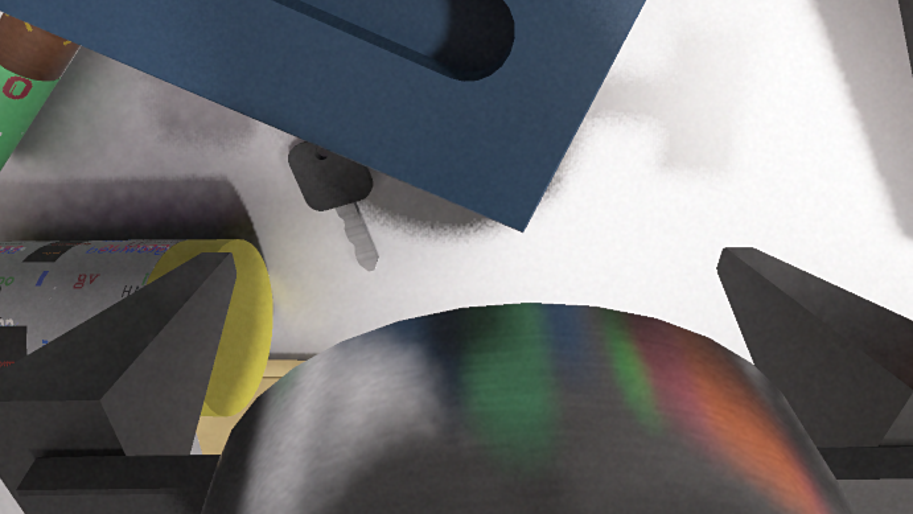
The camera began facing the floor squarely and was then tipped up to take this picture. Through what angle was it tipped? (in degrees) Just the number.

27

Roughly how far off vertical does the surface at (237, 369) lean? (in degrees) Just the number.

0

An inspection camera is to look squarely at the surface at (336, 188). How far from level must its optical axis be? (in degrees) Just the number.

90

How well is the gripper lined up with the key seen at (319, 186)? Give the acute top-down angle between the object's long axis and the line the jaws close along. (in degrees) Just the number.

71

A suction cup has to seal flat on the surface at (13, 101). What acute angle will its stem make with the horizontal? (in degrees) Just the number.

40

